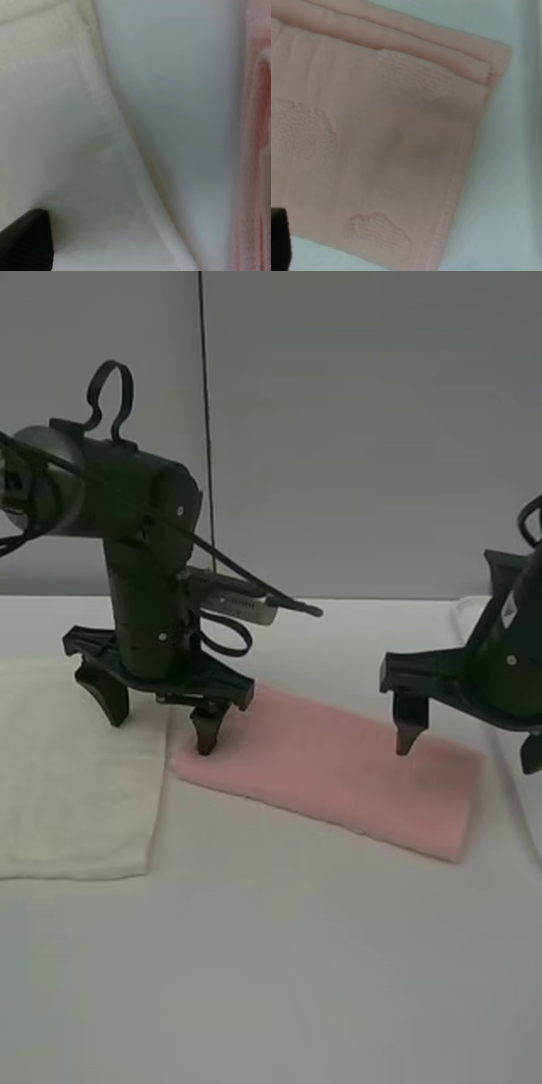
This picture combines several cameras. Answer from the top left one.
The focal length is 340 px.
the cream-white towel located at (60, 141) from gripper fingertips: 47 mm
